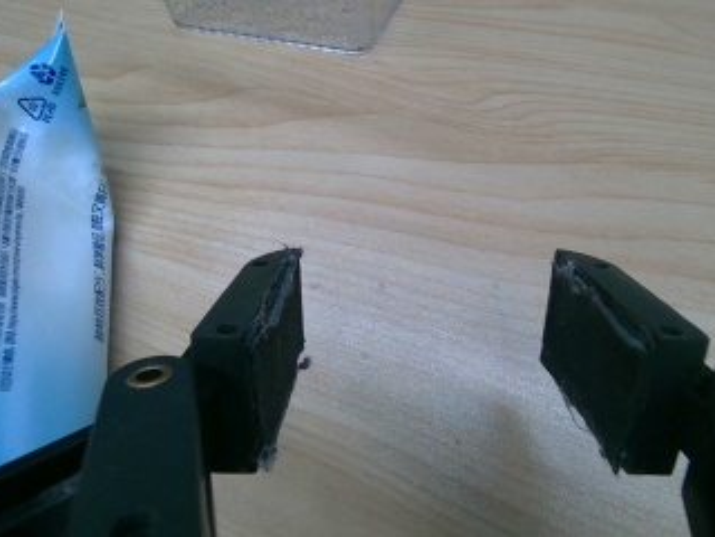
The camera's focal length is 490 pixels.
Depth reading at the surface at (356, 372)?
It's about 0.130 m away.
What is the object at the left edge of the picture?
A light blue and white package
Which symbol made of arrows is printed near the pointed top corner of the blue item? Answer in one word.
Recycling
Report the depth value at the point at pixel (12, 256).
The depth is 0.126 m.
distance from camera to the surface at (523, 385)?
0.123 m or so.
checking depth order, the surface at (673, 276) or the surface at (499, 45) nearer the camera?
The surface at (673, 276) is nearer.
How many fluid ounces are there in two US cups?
Two US cups hold 16 US fluid ounces.
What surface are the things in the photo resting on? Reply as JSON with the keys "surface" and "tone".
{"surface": "wood-grain tabletop", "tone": "light"}
